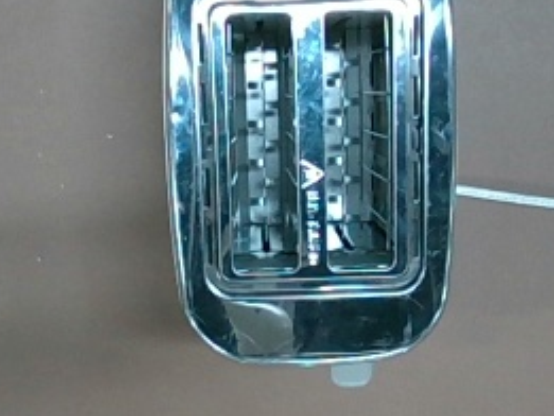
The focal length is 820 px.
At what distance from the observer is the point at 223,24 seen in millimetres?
435

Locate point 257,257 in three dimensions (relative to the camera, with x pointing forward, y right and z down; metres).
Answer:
(0.465, -0.011, 0.028)

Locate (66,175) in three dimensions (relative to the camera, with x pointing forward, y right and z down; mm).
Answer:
(622, -161, -25)

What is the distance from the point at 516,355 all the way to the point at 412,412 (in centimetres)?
9.3

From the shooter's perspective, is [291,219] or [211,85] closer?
[211,85]

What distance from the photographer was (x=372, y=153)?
49.9 centimetres

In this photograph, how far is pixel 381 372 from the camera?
65.0cm

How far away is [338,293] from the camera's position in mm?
455

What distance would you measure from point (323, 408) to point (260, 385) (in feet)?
0.178

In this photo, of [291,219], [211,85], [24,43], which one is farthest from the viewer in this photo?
[24,43]

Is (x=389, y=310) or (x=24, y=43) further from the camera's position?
(x=24, y=43)

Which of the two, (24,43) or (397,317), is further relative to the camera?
(24,43)

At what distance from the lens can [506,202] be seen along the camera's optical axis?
0.632 metres

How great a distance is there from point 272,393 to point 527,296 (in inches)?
8.37

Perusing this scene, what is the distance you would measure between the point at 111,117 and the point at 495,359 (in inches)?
13.86

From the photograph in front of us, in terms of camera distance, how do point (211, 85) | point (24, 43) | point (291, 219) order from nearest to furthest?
point (211, 85) < point (291, 219) < point (24, 43)

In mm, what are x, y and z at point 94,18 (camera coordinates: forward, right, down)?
(606, -136, -141)

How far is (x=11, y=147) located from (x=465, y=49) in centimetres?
34.8

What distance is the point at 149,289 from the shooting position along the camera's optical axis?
0.637 metres

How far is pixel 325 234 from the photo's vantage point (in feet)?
1.508

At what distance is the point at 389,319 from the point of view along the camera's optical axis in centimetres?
45.9

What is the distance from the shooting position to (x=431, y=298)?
0.460 metres

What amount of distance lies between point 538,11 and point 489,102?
7.4 centimetres
